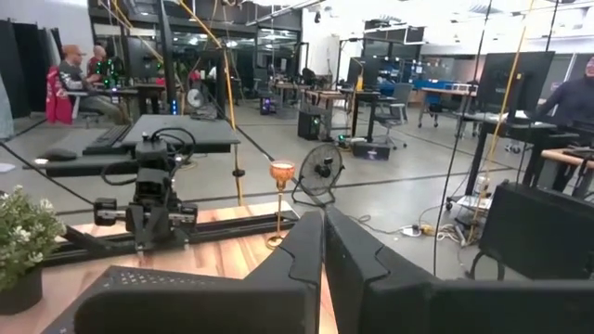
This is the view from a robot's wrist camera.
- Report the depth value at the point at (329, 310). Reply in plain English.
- Relative to the camera, the point at (329, 310) sits at a depth of 0.60 m.
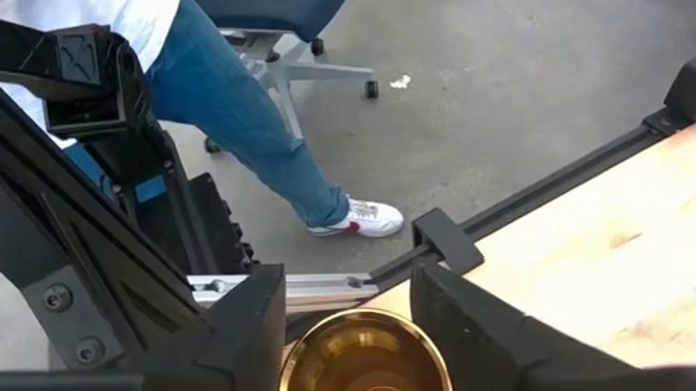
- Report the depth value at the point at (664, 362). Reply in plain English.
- Relative to the camera, the point at (664, 362) sits at a depth of 0.30 m.
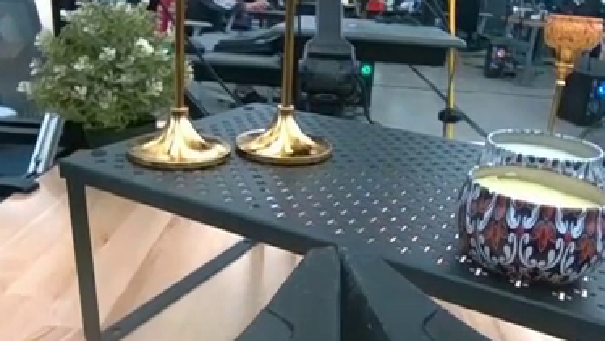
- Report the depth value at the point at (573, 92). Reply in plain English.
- Relative to the camera, the point at (573, 92) sits at a depth of 4.72 m.
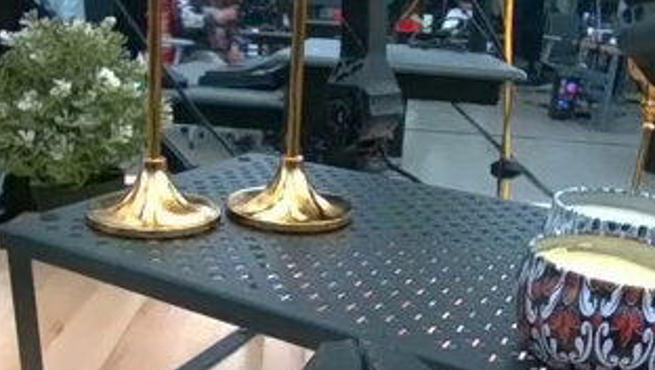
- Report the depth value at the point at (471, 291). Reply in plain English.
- Relative to the camera, the point at (471, 291) sits at a depth of 0.28 m.
